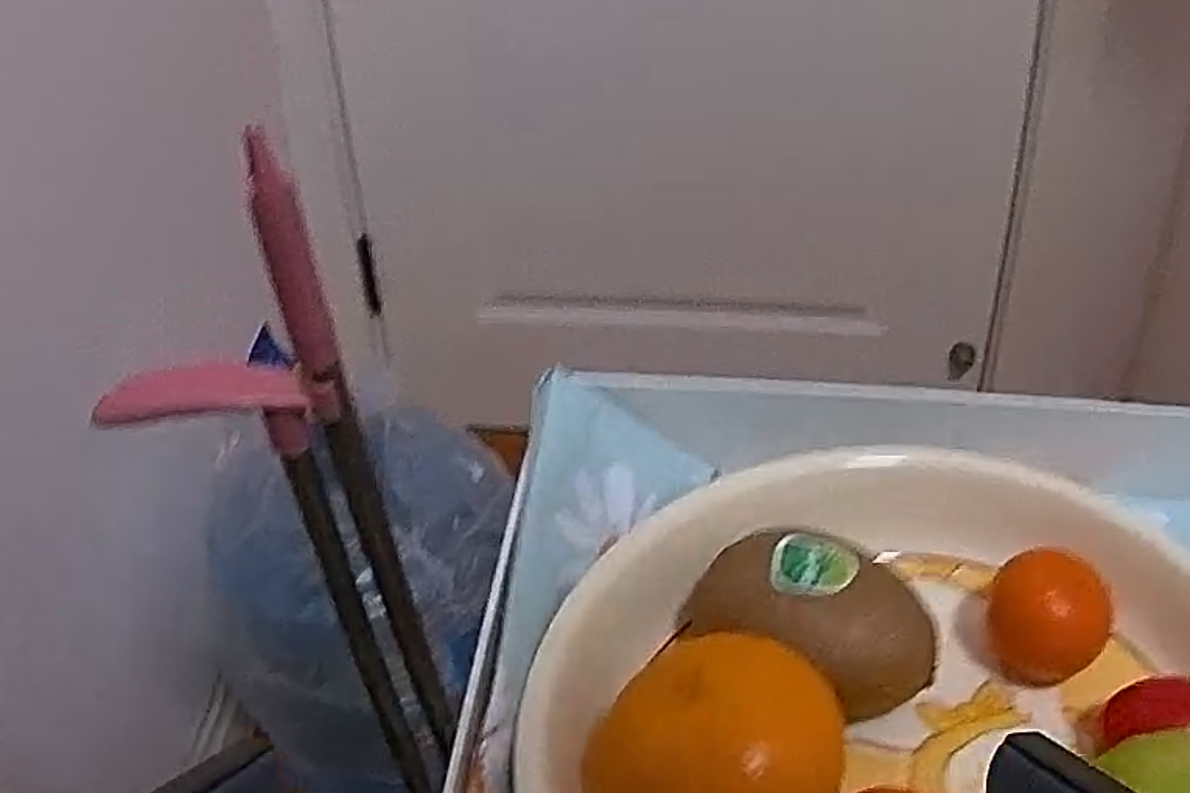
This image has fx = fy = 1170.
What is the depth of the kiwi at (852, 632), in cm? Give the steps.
Real span ≈ 6.5 cm
Endpoints: (714, 558), (932, 675)
Span in pixels = √((932 - 714)² + (675 - 558)²) = 247 px
Distance from the camera = focal length · real span / span in pixels = 1170 · 6.5 / 247 = 30.8 cm
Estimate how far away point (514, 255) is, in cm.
136.9
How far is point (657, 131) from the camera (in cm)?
123.6
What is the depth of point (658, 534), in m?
0.321
